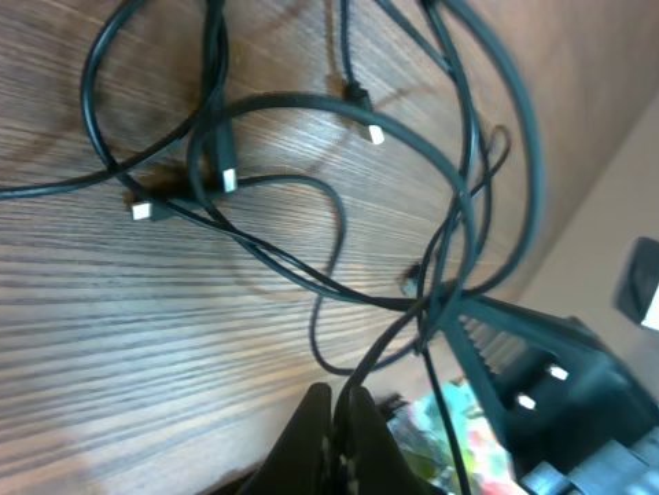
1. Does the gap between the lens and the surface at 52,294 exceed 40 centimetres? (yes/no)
no
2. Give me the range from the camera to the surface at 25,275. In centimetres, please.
15 centimetres
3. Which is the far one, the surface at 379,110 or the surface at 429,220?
the surface at 429,220
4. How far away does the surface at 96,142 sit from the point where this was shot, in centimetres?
14 centimetres
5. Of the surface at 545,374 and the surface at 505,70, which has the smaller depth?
the surface at 545,374
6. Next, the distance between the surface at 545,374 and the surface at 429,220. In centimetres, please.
18 centimetres
